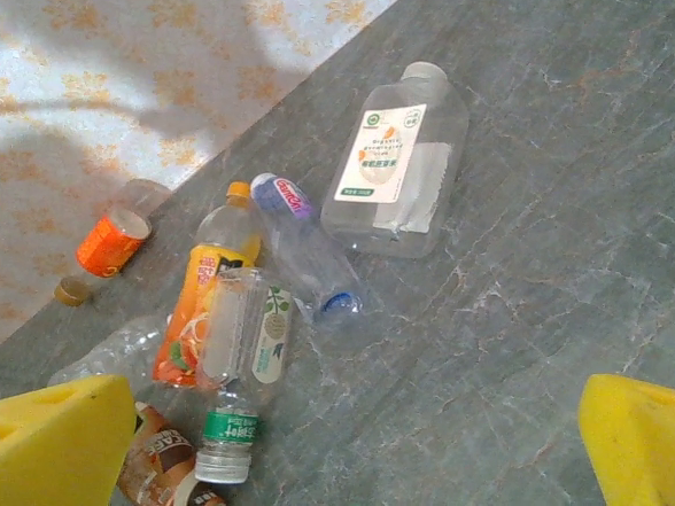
Question: Left of the end effector or right of it, where's the blue-capped bottle near (310, 259)? Reply in plain English.
Answer: Left!

Question: how far do I still have to push forward to be even with the blue-capped bottle near (310, 259)
Measure in inches. Reply in plain English.
Answer: The blue-capped bottle near (310, 259) is 9.2 inches ahead.

